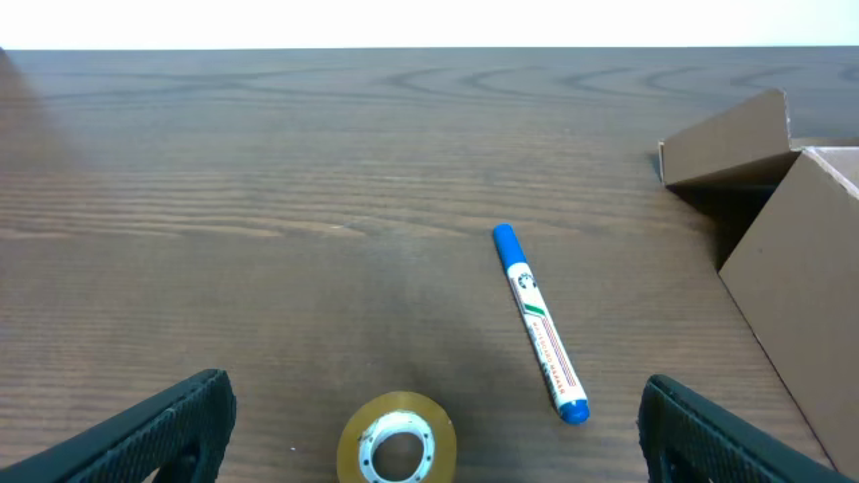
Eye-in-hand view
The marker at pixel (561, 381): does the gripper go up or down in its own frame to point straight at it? down
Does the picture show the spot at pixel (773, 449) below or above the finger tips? below
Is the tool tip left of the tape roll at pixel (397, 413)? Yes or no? no
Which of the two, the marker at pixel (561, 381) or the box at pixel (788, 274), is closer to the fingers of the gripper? marker
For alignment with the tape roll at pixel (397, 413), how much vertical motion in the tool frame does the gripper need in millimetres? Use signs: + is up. -98
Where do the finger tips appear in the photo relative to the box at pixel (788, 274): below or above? below
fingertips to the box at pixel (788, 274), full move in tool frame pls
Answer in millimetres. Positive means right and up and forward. 195, -47, 134
